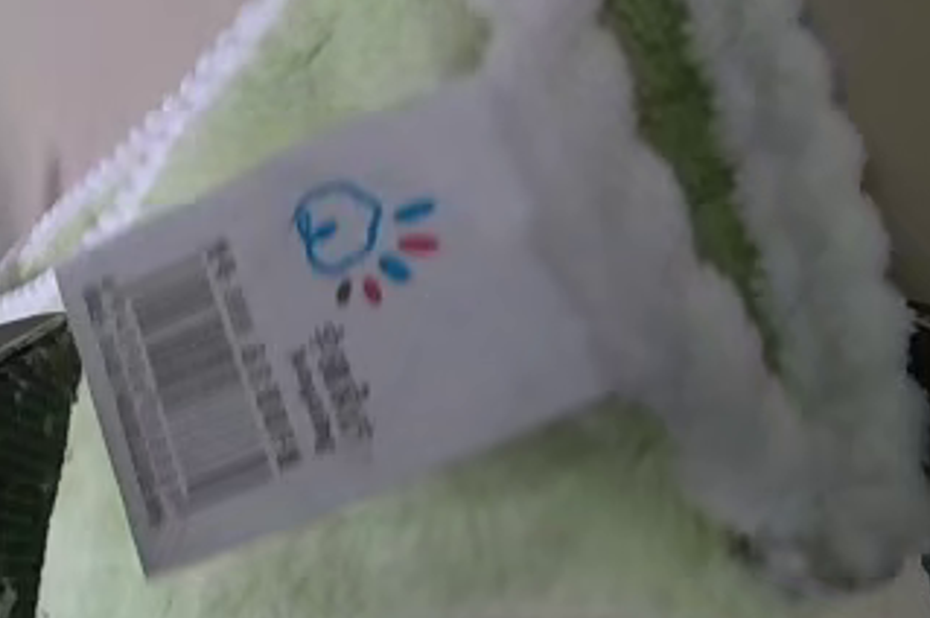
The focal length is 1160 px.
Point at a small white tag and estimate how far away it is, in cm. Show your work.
Position in the image: (339, 325)
Edges: (251, 174), (382, 489)
Apparent span = √((382 − 251)² + (489 − 174)²) = 341 px
True span ≈ 2.7 cm
Distance from the camera = focal length × true span ÷ apparent span = 1160 × 2.7 ÷ 341 = 9.2 cm
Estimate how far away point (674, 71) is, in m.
0.087
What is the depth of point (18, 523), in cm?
8.5
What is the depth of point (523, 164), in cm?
8.2
